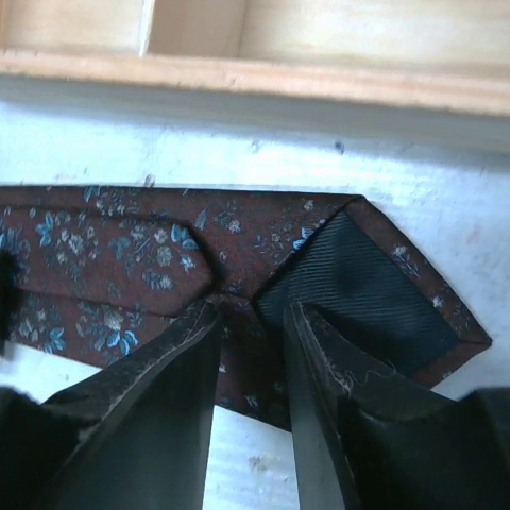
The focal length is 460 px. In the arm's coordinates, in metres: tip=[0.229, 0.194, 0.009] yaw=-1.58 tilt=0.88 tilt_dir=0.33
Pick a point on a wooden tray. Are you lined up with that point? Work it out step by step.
Wooden tray: at (431, 50)
Going straight down, the gripper lands at: (251, 310)
Error right in the image ≈ 0.053 m
Error up in the image ≈ 0.077 m
Image right, in the arm's axes = (cos(yaw), sin(yaw)) = (cos(-1.58), sin(-1.58)) = (-0.009, -1.000)
Image up, in the arm's axes = (-sin(yaw), cos(yaw)) = (1.000, -0.009)
Move = error right · image right + error up · image up = 0.053 · (-0.009, -1.000) + 0.077 · (1.000, -0.009) = (0.077, -0.054) m
Goal = tip + move = (0.229, 0.194) + (0.077, -0.054) = (0.306, 0.140) m
Distance to move = √(0.077² + (-0.054)²) = 0.094 m
Lined up (within 0.02 m)? 0.094 ≥ 0.02, so no
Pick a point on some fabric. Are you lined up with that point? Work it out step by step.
Fabric: at (63, 270)
Going straight down, the gripper lands at: (251, 310)
Error right in the image ≈ -0.075 m
Error up in the image ≈ 0.010 m
Image right, in the arm's axes = (cos(yaw), sin(yaw)) = (cos(-1.58), sin(-1.58)) = (-0.009, -1.000)
Image up, in the arm's axes = (-sin(yaw), cos(yaw)) = (1.000, -0.009)
Move = error right · image right + error up · image up = -0.075 · (-0.009, -1.000) + 0.010 · (1.000, -0.009) = (0.011, 0.075) m
Goal = tip + move = (0.229, 0.194) + (0.011, 0.075) = (0.240, 0.269) m
Distance to move = √(0.011² + 0.075²) = 0.076 m
Lined up (within 0.02 m)? 0.076 ≥ 0.02, so no
